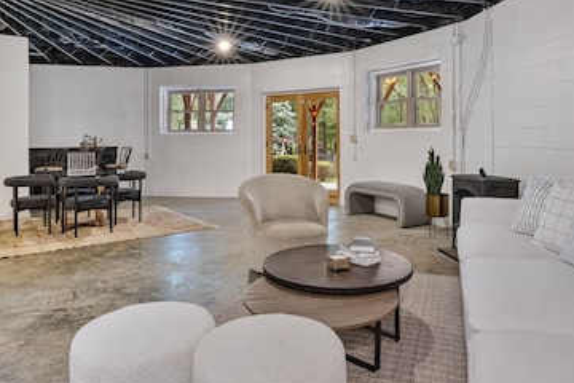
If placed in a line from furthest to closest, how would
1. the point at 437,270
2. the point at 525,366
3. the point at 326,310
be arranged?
the point at 437,270
the point at 326,310
the point at 525,366

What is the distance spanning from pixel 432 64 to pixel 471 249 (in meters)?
3.88

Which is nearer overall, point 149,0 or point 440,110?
point 149,0

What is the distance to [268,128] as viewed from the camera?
335 inches

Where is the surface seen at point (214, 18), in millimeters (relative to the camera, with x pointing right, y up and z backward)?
(-880, 2121, -5463)

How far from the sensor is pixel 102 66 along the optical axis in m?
8.63

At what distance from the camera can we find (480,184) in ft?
13.8

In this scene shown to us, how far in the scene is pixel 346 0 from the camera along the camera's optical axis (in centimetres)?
477

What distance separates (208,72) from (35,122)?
3.19 metres

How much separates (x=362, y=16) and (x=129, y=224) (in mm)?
3968

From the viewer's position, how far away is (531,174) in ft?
13.9

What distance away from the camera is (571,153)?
3.68 metres

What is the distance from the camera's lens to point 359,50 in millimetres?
7071

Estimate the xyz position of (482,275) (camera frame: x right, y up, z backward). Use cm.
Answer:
(97, -40, -229)

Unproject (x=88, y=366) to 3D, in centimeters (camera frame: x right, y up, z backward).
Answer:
(-62, -54, -153)

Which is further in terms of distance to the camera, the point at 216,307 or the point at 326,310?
the point at 216,307

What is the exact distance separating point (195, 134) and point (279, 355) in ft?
25.3

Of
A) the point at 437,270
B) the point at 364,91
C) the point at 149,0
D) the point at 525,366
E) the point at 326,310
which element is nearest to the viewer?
the point at 525,366

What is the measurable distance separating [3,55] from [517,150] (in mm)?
6447

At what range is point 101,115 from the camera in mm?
8703

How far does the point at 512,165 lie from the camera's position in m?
4.51

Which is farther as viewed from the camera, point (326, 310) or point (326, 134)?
point (326, 134)

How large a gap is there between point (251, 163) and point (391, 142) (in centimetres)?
292
